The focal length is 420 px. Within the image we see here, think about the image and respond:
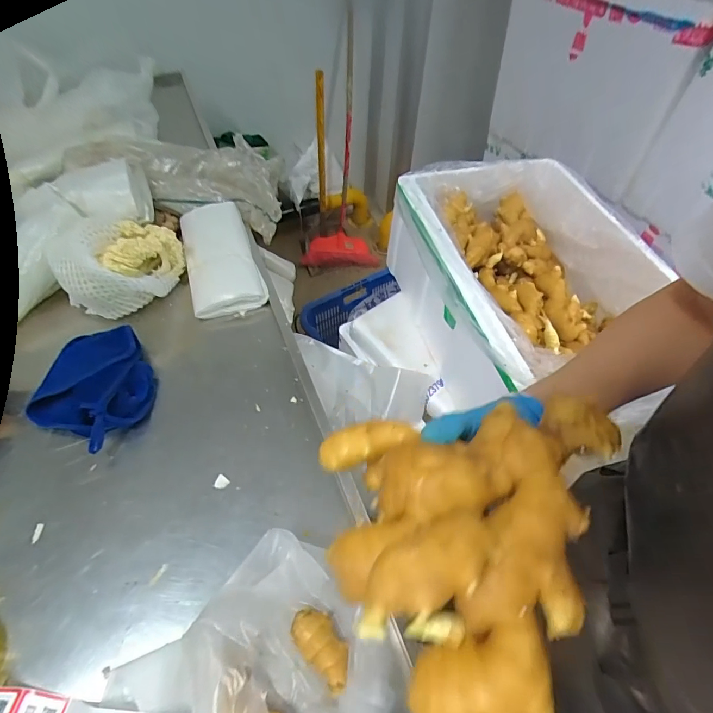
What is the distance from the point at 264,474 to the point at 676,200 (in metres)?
1.182

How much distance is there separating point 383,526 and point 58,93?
124.3 cm

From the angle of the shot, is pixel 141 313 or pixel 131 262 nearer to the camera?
pixel 131 262

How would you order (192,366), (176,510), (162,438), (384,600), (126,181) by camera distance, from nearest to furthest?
(384,600) < (176,510) < (162,438) < (192,366) < (126,181)

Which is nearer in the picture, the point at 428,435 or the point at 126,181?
the point at 428,435

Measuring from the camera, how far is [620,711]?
1.003 ft

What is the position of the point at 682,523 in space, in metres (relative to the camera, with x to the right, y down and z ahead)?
(0.200, 0.102, 0.256)

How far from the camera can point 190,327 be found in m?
0.778

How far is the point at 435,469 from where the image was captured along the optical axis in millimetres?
281

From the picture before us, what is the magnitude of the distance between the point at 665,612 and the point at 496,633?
0.342 feet

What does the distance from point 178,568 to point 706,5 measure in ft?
4.801

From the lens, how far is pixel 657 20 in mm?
975

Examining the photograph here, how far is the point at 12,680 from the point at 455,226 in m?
0.906

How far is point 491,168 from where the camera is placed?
843 mm

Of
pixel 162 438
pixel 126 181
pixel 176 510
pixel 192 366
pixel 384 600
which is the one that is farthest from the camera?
pixel 126 181

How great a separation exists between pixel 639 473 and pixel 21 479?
731mm

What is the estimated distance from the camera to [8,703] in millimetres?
444

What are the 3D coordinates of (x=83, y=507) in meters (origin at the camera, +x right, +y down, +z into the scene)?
(-0.374, 0.207, 0.573)

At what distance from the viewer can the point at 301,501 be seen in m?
0.585

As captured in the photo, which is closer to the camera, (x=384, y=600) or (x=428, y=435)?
(x=384, y=600)

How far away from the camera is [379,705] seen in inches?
13.55

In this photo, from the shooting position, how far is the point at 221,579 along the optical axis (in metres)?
0.525

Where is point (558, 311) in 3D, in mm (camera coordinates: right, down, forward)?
(350, -78, 727)
